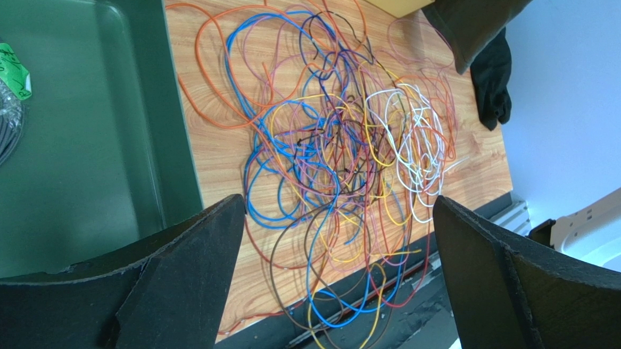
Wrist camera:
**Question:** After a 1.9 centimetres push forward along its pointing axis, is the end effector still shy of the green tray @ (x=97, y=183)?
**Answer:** Yes.

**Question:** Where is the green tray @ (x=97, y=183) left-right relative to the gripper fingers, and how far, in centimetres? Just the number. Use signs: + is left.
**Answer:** +15.2

